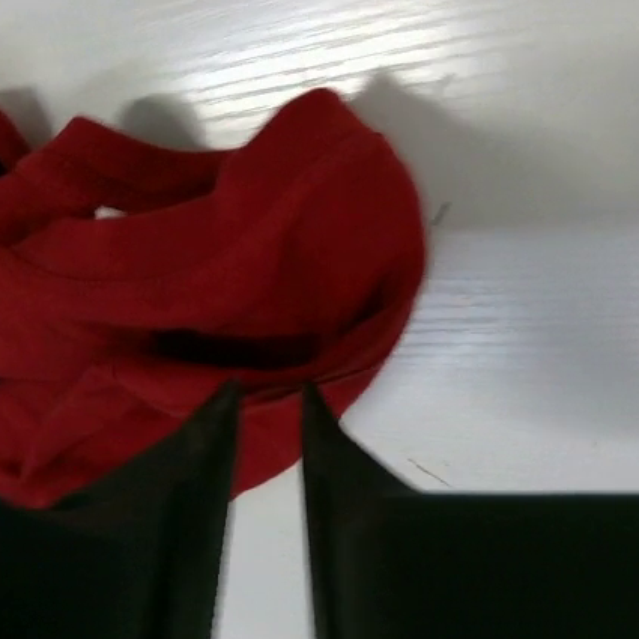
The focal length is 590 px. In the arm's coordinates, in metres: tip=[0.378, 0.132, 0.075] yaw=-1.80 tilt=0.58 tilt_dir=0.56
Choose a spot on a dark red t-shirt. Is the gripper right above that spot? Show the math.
Dark red t-shirt: at (173, 277)
Where the gripper would land: (302, 354)
Error right in the picture ≈ -0.032 m
Error up in the picture ≈ 0.023 m
Picture right, in the arm's axes = (cos(yaw), sin(yaw)) = (cos(-1.80), sin(-1.80)) = (-0.227, -0.974)
Picture up, in the arm's axes = (-sin(yaw), cos(yaw)) = (0.974, -0.227)
Move = error right × picture right + error up × picture up = -0.032 × (-0.227, -0.974) + 0.023 × (0.974, -0.227) = (0.030, 0.026) m
Target = tip + move = (0.378, 0.132) + (0.030, 0.026) = (0.408, 0.158) m
Distance to move = √(0.030² + 0.026²) = 0.040 m
Lined up (within 0.02 m)? 0.040 ≥ 0.02, so no
